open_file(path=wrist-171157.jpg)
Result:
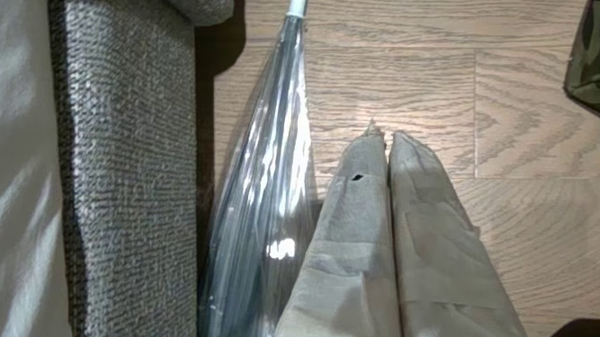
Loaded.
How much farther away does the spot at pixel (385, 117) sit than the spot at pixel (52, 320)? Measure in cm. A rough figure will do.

It's 34 cm farther away.

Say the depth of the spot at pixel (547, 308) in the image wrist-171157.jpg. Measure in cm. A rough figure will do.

Roughly 58 cm.

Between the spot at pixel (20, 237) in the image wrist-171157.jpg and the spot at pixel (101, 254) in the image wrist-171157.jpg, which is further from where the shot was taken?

The more distant is the spot at pixel (101, 254) in the image wrist-171157.jpg.

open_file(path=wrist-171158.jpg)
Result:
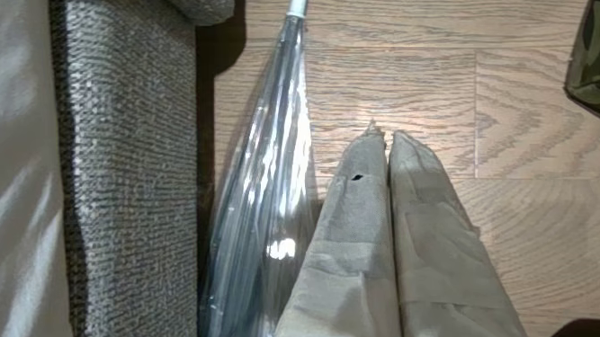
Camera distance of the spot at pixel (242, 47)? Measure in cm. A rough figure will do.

Roughly 61 cm from the viewpoint.

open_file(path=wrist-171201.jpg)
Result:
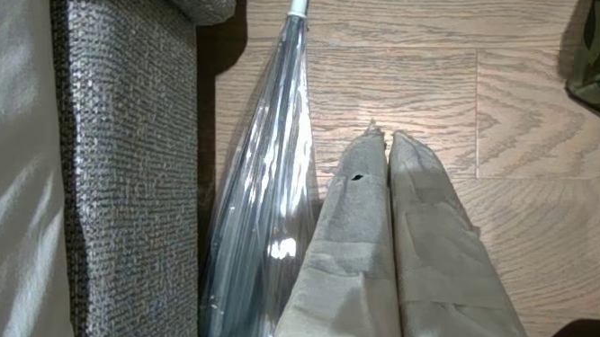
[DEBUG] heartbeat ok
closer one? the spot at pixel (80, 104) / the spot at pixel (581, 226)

The spot at pixel (80, 104) is nearer.

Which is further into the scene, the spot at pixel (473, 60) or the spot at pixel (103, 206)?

The spot at pixel (473, 60) is farther.

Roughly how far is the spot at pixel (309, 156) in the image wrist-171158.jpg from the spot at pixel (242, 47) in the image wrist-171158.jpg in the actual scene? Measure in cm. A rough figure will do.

It's about 13 cm.

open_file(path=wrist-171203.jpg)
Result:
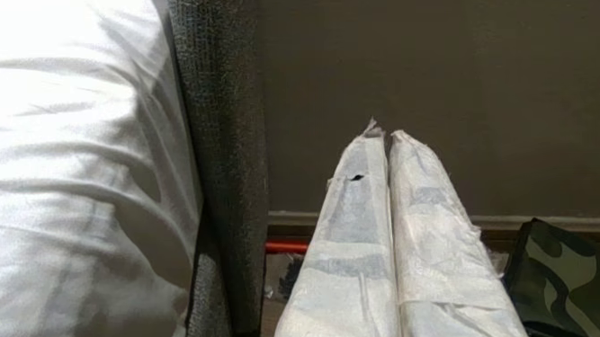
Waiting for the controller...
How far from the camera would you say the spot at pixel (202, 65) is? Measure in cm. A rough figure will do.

Looks like 46 cm.

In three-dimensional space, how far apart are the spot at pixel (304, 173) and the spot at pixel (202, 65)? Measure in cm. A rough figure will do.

~47 cm

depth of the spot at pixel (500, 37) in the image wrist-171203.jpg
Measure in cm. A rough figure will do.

It's about 75 cm away.

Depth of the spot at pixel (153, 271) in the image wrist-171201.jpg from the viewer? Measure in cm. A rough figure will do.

I'd say 37 cm.

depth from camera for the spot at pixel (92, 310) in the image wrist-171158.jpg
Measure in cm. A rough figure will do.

I'd say 29 cm.

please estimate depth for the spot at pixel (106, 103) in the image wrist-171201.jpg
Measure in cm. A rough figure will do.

About 30 cm from the camera.

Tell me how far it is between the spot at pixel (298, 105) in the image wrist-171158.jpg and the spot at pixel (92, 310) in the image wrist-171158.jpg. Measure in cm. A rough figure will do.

Estimated: 33 cm.

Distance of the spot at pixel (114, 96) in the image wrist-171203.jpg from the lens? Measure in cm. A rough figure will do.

It's 38 cm away.

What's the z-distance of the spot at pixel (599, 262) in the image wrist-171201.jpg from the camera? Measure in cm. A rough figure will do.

Its depth is about 57 cm.

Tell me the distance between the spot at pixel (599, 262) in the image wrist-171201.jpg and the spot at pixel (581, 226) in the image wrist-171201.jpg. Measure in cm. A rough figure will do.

Estimated: 4 cm.

